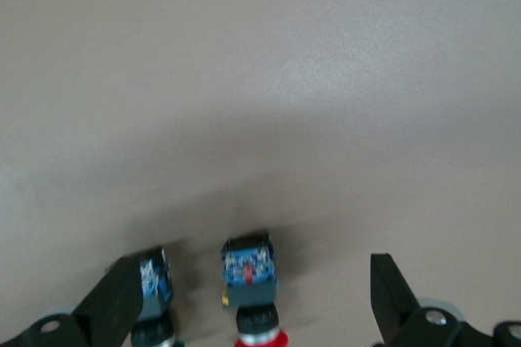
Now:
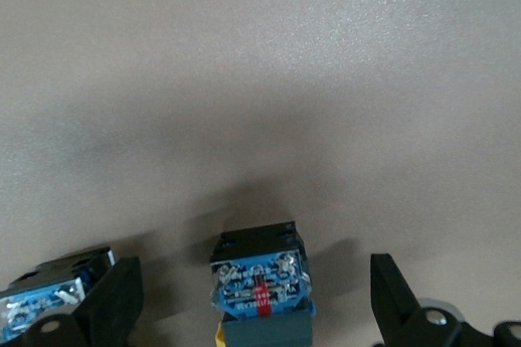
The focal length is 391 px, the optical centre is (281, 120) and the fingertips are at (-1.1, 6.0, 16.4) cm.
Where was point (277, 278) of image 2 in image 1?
[256, 263]
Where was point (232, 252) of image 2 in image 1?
[232, 249]
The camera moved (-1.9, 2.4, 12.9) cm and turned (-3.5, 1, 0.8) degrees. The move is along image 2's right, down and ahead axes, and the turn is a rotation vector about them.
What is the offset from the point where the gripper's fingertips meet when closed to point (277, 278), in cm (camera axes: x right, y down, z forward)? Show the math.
In image 1: (256, 263)
Lens distortion: small
Corrected for the turn = (256, 263) rotated by (3.5, -1, -0.8) degrees = (252, 237)
Disparity in y = 237 - 278 = -41 px
Pixels from centre = 237 - 120 = 117 px
Depth = (focal length * move down - pixels from centre * move ahead) / disparity = (391 * 2.4 - 117 * 12.9) / (-41) = (938.4 - 1509.3) / (-41) = -570.9 / (-41) = 13.9 cm
Right of the camera = (x - centre x) * depth / focal length = (277 - 281) * 13.9 / 391 = -0.1 cm
Down from the camera = (y - centre y) * depth / focal length = (278 - 120) * 13.9 / 391 = 5.6 cm
Offset = (right, down, depth) - fingertips = (-0.1, 5.6, 13.9) - (-1.1, 6.0, 16.4) = (1.0, -0.4, -2.5) cm
Between the fingers? yes
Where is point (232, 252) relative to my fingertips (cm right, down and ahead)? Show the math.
In image 1: (232, 249)
Lens distortion: small
Corrected for the turn = (232, 249) rotated by (3.5, -1, -0.8) degrees = (228, 224)
Disparity in y = 224 - 252 = -28 px
Pixels from centre = 224 - 120 = 104 px
Depth = (focal length * move down - pixels from centre * move ahead) / disparity = (391 * 2.4 - 104 * 12.9) / (-28) = (938.4 - 1341.6) / (-28) = -403.2 / (-28) = 14.4 cm
Right of the camera = (x - centre x) * depth / focal length = (232 - 281) * 14.4 / 391 = -1.8 cm
Down from the camera = (y - centre y) * depth / focal length = (252 - 120) * 14.4 / 391 = 4.9 cm
Offset = (right, down, depth) - fingertips = (-1.8, 4.9, 14.4) - (-1.1, 6.0, 16.4) = (-0.7, -1.1, -2.0) cm
Between the fingers? maybe
